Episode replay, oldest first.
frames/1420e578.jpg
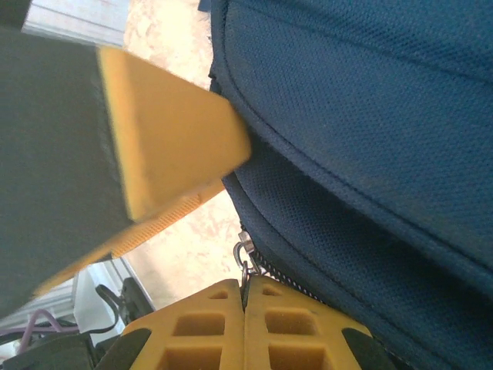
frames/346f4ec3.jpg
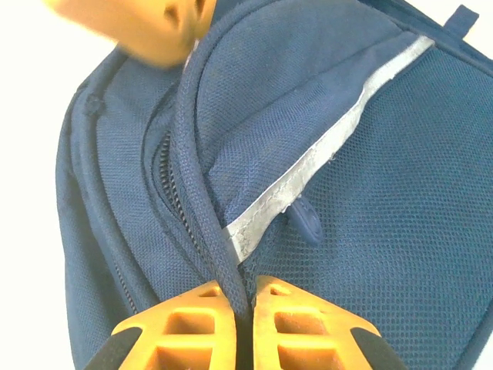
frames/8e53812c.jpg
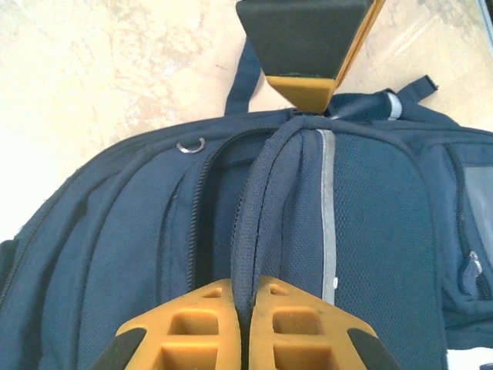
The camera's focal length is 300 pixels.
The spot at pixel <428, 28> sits 456 mm from the camera.
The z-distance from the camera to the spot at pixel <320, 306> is 72 mm.
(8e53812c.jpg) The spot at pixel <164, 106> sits 280 mm from the camera.
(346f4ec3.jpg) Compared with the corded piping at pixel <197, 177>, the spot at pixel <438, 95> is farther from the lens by 104 mm.
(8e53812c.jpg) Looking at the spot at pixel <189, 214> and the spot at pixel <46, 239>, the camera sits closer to the spot at pixel <189, 214>.
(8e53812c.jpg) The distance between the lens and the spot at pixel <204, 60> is 310 mm.
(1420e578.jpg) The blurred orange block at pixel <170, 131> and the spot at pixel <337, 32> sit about 43 mm from each other.
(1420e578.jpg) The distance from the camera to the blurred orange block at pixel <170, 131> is 62 mm.
